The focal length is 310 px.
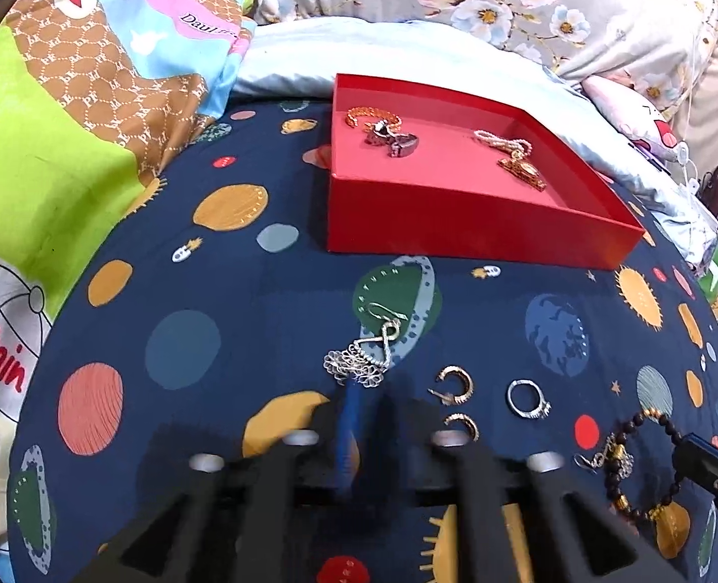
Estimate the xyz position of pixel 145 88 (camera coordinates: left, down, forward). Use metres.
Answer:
(0.227, -0.213, 0.216)

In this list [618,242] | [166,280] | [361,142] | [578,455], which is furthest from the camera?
[361,142]

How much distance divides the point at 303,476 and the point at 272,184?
193 millimetres

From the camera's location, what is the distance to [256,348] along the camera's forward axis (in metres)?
0.13

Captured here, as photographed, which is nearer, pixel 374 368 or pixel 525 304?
pixel 374 368

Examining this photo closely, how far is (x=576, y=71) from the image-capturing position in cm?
73.0

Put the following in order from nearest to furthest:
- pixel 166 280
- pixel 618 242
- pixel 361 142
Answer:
pixel 166 280 → pixel 618 242 → pixel 361 142

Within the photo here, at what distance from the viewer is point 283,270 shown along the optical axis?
0.526 ft

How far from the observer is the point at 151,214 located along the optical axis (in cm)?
18.2

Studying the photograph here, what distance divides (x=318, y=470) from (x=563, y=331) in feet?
0.52

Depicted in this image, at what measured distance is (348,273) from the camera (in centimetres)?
16.3

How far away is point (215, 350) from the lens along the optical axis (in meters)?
0.13

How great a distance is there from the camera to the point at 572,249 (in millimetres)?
176

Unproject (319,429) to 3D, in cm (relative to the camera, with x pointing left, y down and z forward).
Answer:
(1.2, 4.1, 8.6)

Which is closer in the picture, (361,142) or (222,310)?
(222,310)

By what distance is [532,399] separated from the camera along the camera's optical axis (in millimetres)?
129

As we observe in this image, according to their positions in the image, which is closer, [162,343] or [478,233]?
[162,343]

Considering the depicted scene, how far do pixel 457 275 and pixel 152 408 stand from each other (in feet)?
0.56

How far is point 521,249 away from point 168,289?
0.680ft

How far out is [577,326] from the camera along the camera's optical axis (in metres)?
0.16

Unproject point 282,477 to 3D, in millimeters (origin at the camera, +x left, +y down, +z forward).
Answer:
(19, 44, 63)

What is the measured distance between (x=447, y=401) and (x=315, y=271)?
0.09m
